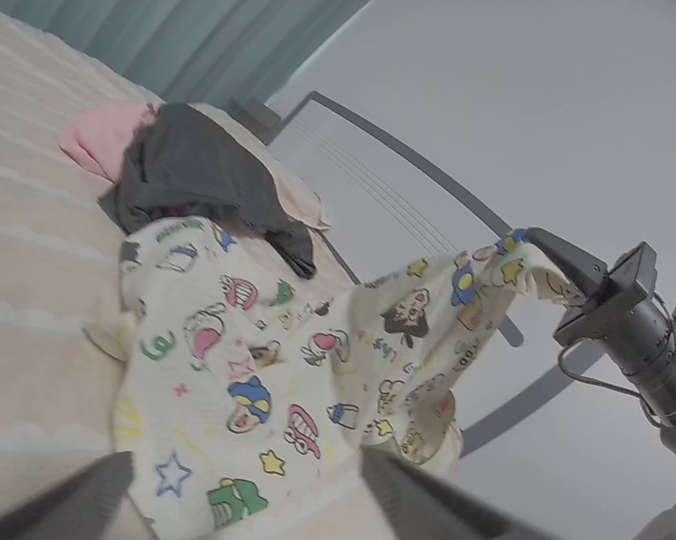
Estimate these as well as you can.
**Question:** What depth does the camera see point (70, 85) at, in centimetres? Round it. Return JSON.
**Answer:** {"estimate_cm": 39}

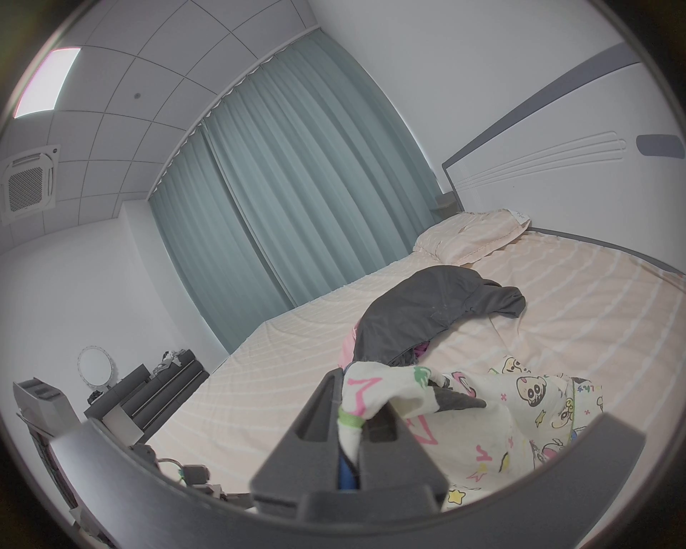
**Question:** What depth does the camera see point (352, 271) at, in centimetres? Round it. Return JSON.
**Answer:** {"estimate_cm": 167}

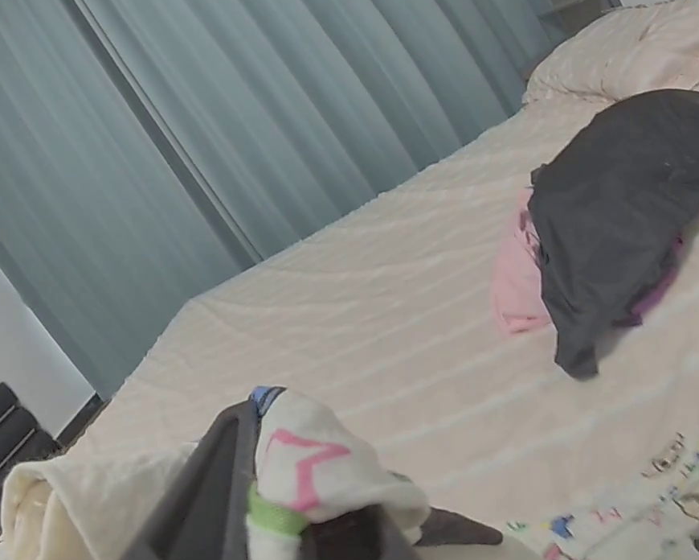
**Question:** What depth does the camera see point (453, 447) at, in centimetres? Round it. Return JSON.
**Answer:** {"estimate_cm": 46}

